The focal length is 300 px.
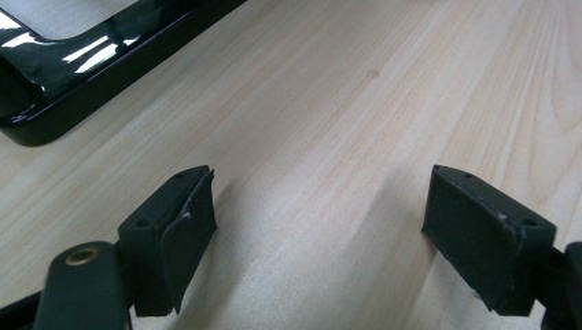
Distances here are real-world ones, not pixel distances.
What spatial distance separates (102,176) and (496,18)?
0.21 metres

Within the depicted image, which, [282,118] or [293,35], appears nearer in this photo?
[282,118]

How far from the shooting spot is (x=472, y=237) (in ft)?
0.23

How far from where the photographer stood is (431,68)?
0.467 ft

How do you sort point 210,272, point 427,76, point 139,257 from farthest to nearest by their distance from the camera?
point 427,76
point 210,272
point 139,257

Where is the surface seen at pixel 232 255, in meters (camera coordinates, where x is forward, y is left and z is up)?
(0.099, 0.020, -0.030)

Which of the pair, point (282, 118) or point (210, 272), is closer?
point (210, 272)

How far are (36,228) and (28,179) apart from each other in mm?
22

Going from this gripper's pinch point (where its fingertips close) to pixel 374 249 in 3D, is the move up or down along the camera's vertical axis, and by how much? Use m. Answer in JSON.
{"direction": "down", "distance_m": 0.021}

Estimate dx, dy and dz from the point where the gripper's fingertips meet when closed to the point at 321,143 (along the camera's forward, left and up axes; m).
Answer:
(0.008, -0.003, 0.016)

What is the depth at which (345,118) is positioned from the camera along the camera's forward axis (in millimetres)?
127

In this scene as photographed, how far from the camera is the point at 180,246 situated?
2.74 inches

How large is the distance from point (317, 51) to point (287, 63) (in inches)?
0.68

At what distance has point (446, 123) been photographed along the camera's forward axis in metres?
0.13

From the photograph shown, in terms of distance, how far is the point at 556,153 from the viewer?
11.9 cm

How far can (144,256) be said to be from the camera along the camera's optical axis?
61mm

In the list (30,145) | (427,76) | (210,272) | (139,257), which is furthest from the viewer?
(427,76)

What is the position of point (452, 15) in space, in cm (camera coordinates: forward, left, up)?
(16.2, -8.8, 8.2)

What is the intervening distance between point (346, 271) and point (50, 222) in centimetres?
10.4

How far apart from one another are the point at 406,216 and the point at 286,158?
4.9 cm

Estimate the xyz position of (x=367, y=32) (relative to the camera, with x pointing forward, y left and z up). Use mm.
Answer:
(154, -39, 69)

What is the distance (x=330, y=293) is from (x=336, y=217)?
25 mm

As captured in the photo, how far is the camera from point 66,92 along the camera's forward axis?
4.57 inches

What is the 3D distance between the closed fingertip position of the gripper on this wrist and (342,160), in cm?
1.5

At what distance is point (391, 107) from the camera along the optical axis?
0.427ft

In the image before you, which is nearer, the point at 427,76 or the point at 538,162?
the point at 538,162

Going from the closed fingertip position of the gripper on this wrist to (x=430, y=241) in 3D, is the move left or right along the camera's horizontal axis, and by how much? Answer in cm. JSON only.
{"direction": "right", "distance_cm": 3.8}
